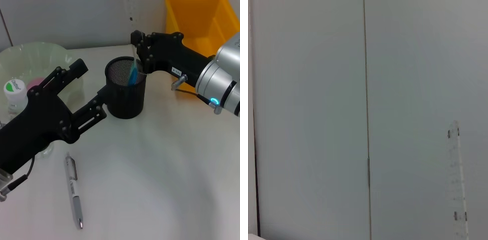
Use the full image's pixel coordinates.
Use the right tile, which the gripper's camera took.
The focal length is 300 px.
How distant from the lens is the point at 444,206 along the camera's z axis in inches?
16.10

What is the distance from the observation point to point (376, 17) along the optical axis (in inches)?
18.91

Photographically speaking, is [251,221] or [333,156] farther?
[251,221]

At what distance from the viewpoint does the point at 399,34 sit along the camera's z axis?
17.85 inches

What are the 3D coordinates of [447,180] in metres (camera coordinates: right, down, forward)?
(0.108, 0.081, 0.405)

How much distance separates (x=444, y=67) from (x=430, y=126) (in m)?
0.082

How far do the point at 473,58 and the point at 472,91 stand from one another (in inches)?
1.63

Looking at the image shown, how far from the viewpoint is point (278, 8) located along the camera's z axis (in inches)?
25.45

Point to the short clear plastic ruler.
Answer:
[457, 179]

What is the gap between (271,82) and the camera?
68.4 centimetres

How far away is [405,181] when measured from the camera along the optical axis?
45.1 cm

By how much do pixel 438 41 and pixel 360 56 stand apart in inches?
5.57

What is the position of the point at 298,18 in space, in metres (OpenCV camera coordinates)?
(-0.135, -0.199, 0.605)

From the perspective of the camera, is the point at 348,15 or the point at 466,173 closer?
the point at 466,173

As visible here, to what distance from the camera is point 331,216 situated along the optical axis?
0.574 metres

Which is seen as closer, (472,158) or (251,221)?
(472,158)

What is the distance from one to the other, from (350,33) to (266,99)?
11.39 inches

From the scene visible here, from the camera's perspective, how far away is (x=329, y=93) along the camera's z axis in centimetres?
55.7
